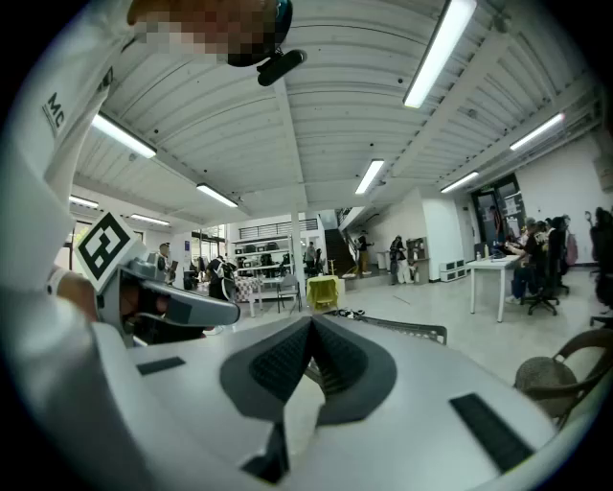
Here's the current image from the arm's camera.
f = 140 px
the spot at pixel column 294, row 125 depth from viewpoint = 1.6 metres.
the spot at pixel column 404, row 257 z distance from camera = 4.0 metres.
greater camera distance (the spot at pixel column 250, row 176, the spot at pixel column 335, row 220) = The spot at pixel column 335, row 220.
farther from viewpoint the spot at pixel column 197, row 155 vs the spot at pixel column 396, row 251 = The spot at pixel column 396, row 251.
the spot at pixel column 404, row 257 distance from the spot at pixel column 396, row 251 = 0.3 metres.
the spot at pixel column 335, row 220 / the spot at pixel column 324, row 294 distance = 3.7 metres.
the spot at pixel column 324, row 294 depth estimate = 2.9 metres.
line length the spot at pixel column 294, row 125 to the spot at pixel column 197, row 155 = 1.6 metres.
